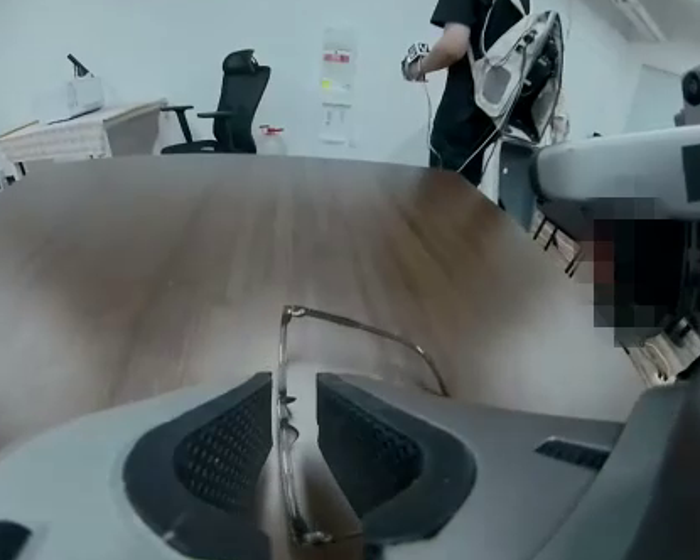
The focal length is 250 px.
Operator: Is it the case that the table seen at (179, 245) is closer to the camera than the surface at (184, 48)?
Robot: yes
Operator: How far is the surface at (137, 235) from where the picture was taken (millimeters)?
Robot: 263 mm
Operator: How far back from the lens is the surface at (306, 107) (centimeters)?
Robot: 179.9 cm
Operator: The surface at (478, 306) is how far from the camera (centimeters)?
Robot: 30.2 cm
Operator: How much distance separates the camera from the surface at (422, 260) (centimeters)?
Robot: 34.2 cm
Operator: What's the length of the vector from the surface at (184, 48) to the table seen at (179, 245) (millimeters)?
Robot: 2302 mm
